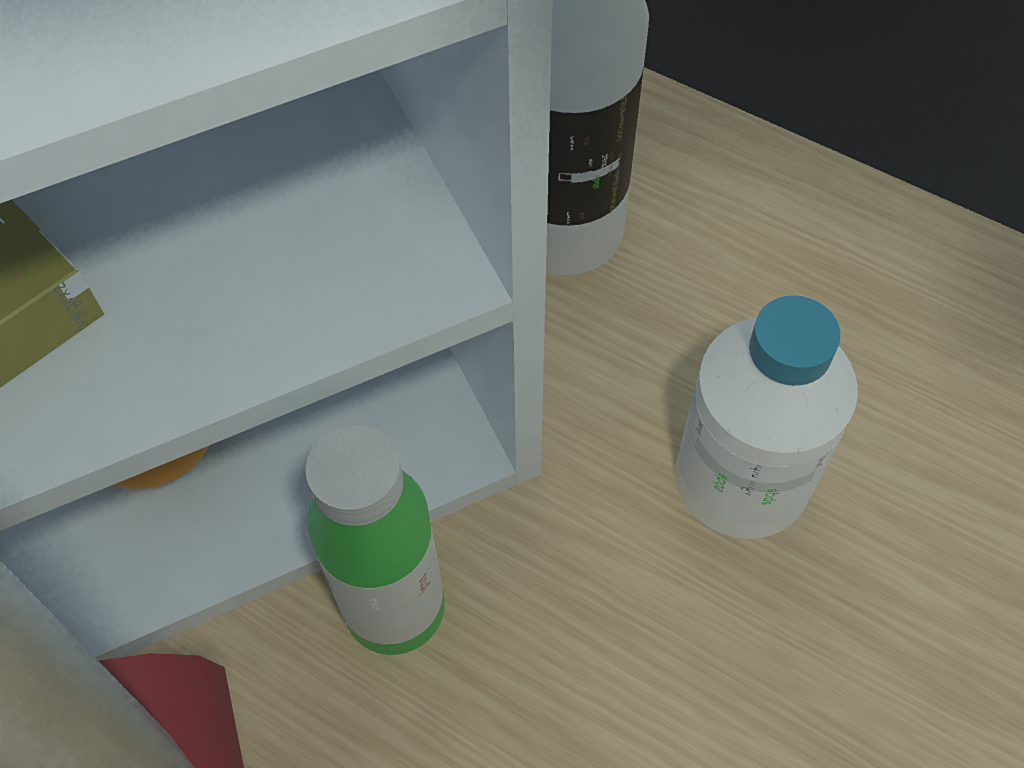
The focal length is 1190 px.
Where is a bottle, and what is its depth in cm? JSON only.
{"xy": [765, 418], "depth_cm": 43.2}
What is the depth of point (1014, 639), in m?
0.487
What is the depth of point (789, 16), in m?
1.917
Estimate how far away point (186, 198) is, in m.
0.419
